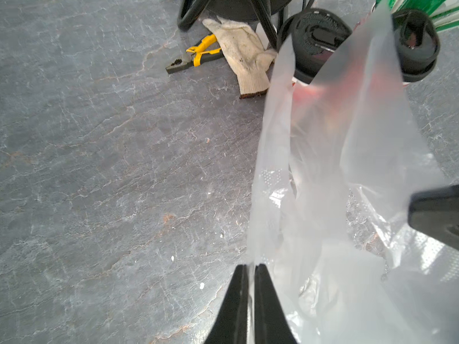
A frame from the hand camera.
1. the move, not forward, that aims the claw at the white knit glove? A rough figure will do. Tell me briefly.
Jog 1 mm to the left and 96 mm up.
2. Is the white knit glove still farther away than 700 mm along the line the tool tip is pointing? Return a boolean.
False
